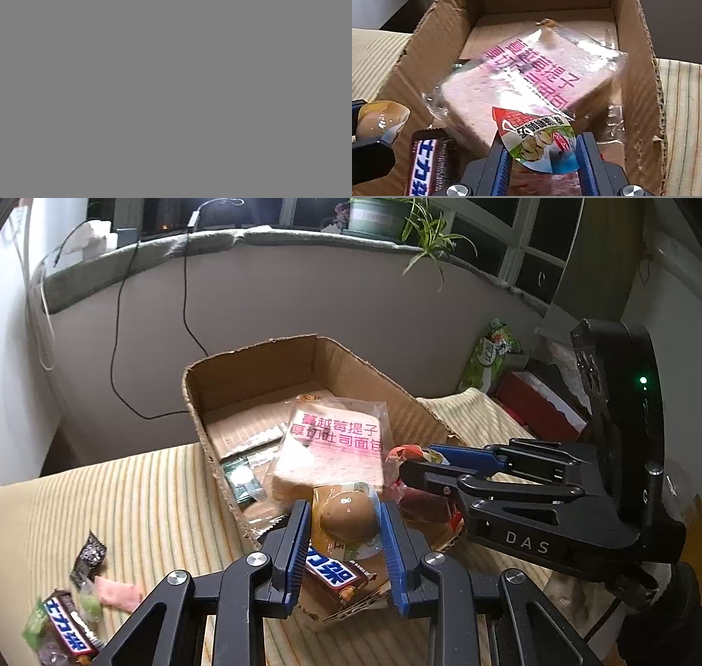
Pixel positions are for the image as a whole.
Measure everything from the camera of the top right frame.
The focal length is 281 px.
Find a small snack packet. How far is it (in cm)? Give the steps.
Location: (535, 145)
Endpoints: (501, 138), (574, 146)
Apparent size = √((574 - 501)² + (146 - 138)²) = 73 px
Actual size ≈ 3.0 cm
Depth = focal length × actual size / apparent size = 281 × 3.0 / 73 = 11.5 cm
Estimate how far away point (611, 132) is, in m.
0.19
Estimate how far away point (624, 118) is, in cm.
18.8
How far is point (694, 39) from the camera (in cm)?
52.5
